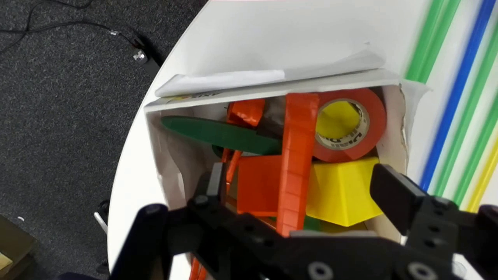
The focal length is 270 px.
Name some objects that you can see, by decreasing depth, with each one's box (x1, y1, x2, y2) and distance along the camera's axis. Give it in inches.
1. yellow straw: [467, 139, 498, 213], 11.0 in
2. green plastic stick: [453, 91, 498, 206], 10.5 in
3. green plastic stick: [405, 0, 445, 80], 9.9 in
4. blue straw: [420, 0, 496, 191], 9.6 in
5. white cardboard box: [144, 69, 428, 241], 9.5 in
6. green plastic stick: [416, 0, 460, 84], 9.5 in
7. green straw: [435, 24, 498, 196], 9.5 in
8. red block: [237, 155, 281, 217], 9.0 in
9. yellow block: [316, 101, 360, 139], 8.8 in
10. green plastic stick: [161, 116, 282, 155], 8.3 in
11. yellow block: [306, 157, 382, 227], 8.3 in
12. red tape roll: [314, 88, 386, 163], 8.1 in

